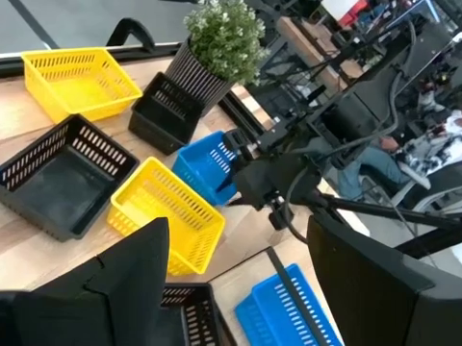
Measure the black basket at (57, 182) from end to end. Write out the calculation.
True size ≈ 15.2 cm
Opposite edges: (26, 219), (97, 128)
Size in pixels = √((97 - 26)² + (219 - 128)²) = 115 px
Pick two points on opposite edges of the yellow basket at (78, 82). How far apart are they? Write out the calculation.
True size ≈ 16.2 cm
Opposite edges: (26, 88), (132, 81)
Size in pixels = √((132 - 26)² + (88 - 81)²) = 106 px
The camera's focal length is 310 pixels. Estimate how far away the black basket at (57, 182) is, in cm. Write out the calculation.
Distance from the camera = focal length × true size / size in pixels = 310 × 15.2 / 115 = 41.0 cm
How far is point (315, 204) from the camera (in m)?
0.77
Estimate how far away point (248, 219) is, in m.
0.61
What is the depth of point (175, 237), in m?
0.48
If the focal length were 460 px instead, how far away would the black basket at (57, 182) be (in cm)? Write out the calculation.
Distance from the camera = focal length × true size / size in pixels = 460 × 15.2 / 115 = 60.8 cm
